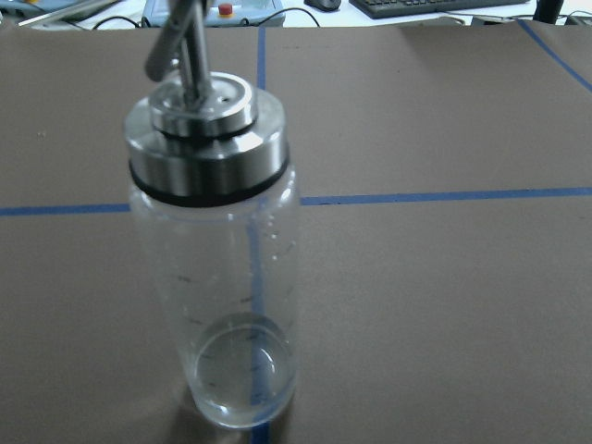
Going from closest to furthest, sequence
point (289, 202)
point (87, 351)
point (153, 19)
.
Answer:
point (289, 202) < point (87, 351) < point (153, 19)

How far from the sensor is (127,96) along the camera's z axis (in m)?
0.48

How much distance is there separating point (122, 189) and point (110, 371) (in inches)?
6.68

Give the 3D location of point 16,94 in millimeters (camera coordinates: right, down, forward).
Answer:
(-317, -142, 480)

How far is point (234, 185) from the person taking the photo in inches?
5.00

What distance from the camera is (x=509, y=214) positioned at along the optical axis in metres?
0.35

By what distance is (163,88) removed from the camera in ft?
0.43

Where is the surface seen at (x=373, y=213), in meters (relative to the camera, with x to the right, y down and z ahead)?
(0.062, -0.006, 0.349)

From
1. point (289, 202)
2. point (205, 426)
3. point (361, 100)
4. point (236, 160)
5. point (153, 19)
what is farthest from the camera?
point (153, 19)

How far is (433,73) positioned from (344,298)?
1.222 ft

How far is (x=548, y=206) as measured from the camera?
36.0cm

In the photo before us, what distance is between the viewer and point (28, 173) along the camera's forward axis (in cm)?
37.9

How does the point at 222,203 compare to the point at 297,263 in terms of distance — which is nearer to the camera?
the point at 222,203

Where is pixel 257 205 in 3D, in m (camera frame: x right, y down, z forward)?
(-0.013, -0.005, 0.135)

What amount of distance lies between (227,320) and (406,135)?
1.068 feet

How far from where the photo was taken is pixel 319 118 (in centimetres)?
45.4

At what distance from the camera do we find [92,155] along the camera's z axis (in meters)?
0.40

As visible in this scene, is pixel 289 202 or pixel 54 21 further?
pixel 54 21

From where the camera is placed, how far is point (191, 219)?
13.3 cm

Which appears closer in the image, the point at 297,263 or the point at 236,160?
the point at 236,160

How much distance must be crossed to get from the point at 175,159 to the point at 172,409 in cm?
16.8

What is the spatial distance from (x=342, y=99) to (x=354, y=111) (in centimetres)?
2.8

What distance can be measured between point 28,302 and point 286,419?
186mm
